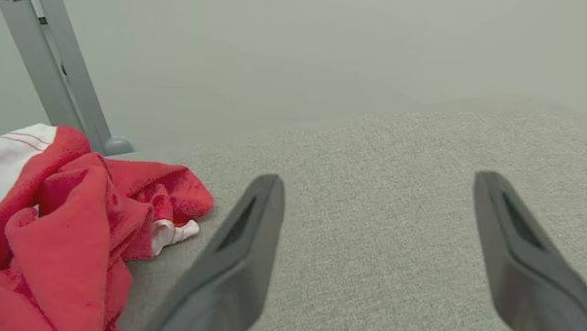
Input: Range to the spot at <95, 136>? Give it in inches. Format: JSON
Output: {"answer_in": 31.5}
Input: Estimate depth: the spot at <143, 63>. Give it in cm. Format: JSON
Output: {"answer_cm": 75.7}
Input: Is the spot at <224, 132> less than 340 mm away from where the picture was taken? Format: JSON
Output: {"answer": false}
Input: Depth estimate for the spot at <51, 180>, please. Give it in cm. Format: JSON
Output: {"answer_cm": 26.3}
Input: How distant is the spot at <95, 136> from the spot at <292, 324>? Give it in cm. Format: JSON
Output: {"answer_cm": 63.6}
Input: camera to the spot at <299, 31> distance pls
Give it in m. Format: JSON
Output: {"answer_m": 0.757}
